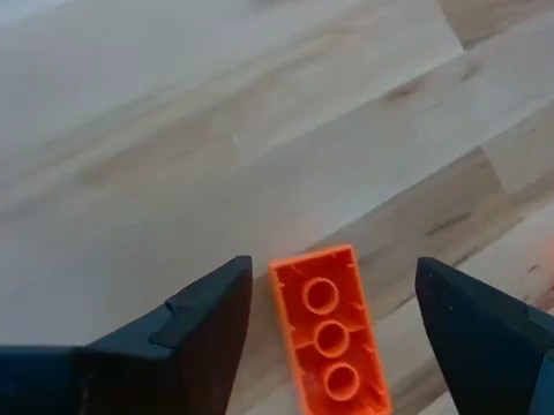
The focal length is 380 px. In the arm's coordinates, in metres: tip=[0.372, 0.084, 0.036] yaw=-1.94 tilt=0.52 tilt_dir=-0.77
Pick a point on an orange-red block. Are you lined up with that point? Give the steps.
Orange-red block: pixel (316, 280)
Where the gripper would land: (317, 272)
Offset right in the image ≈ -0.001 m
Offset up in the image ≈ -0.003 m
Image right, in the arm's axes = (cos(yaw), sin(yaw)) = (cos(-1.94), sin(-1.94)) = (-0.361, -0.933)
Image up, in the arm's axes = (-sin(yaw), cos(yaw)) = (0.933, -0.361)
Move = offset right × image right + offset up × image up = -0.001 × (-0.361, -0.933) + (-0.003) × (0.933, -0.361) = (-0.002, 0.002) m
Target = tip + move = (0.372, 0.084) + (-0.002, 0.002) = (0.370, 0.086) m
Length of the move = √((-0.002)² + 0.002²) = 0.003 m
Lined up (within 0.02 m)? 0.003 < 0.02, so yes
